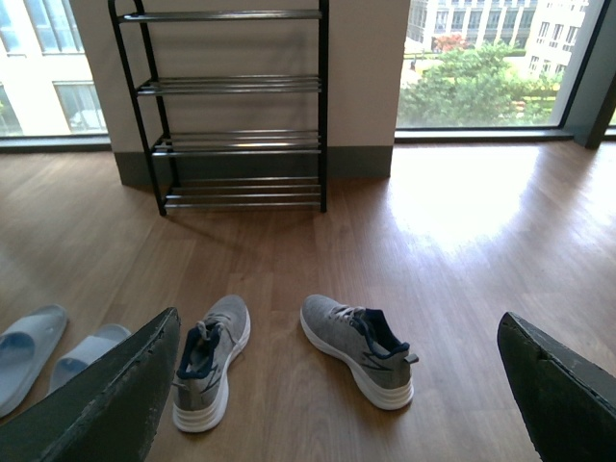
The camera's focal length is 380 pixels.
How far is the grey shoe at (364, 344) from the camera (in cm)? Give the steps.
Physical span: about 25.1 cm
Edges: (314, 294), (413, 393)
Apparent span = sqrt((413 - 314)^2 + (393 - 294)^2) = 140 px
Distance from the camera = focal length * physical span / apparent span = 380 * 25.1 / 140 = 68.1 cm
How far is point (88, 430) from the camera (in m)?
0.063
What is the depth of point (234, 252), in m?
0.968
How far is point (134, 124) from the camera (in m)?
1.250
